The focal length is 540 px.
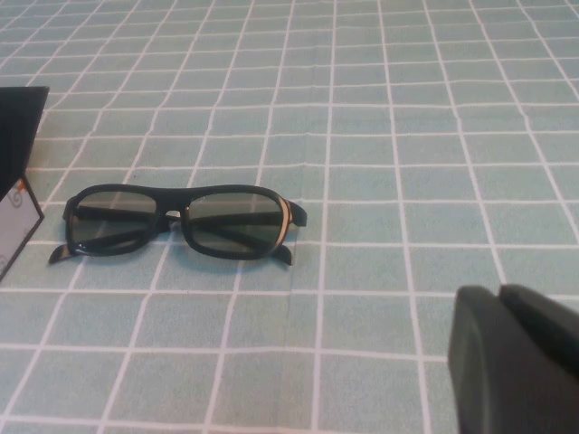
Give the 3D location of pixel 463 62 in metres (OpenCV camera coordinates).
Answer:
(0.164, -0.145, 0.494)

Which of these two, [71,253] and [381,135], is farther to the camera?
[381,135]

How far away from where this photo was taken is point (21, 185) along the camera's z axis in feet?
1.122

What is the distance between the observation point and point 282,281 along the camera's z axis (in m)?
0.306

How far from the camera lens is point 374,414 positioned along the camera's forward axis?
0.242 m

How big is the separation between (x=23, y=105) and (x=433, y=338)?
28.8cm

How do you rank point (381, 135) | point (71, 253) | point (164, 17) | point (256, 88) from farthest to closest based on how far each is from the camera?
1. point (164, 17)
2. point (256, 88)
3. point (381, 135)
4. point (71, 253)

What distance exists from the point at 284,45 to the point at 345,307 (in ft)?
1.151

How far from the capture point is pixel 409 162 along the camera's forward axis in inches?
15.12

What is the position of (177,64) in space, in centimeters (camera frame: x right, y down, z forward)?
(-10.3, -15.7, 53.9)

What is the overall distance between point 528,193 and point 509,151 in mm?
47

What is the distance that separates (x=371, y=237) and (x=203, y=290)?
0.105 m

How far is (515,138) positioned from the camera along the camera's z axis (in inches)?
15.60

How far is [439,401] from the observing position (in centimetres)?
24.4

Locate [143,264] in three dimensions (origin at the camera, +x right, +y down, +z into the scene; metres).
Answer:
(-0.083, 0.025, 0.325)

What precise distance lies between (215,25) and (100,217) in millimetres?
337

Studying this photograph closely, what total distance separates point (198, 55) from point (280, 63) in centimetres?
8.9

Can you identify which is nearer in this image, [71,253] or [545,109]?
[71,253]

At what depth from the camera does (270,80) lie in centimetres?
50.0

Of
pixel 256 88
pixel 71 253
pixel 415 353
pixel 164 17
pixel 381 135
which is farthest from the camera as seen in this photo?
pixel 164 17

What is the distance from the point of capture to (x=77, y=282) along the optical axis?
12.52 inches

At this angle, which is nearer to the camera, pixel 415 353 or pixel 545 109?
pixel 415 353

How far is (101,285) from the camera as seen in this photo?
1.032ft
